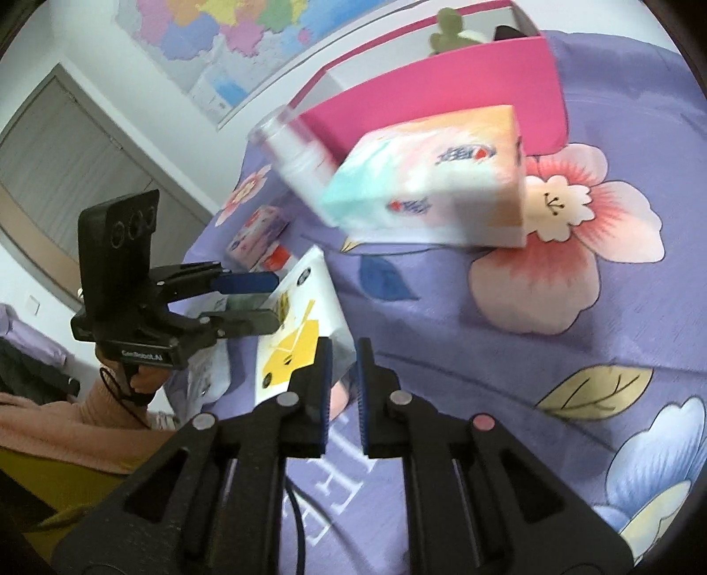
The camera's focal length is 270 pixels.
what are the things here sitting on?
they're on a purple cloth with big flowers printed on it.

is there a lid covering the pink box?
no, it's open

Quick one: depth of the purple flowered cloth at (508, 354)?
0.106 m

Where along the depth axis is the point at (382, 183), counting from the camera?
0.146 m

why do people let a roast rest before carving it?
resting helps the meat hold on to its juices when it's cut.

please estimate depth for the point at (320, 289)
0.165 m

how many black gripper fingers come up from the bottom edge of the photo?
two

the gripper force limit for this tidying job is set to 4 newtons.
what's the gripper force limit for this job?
4 newtons

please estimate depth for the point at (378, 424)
0.072 m

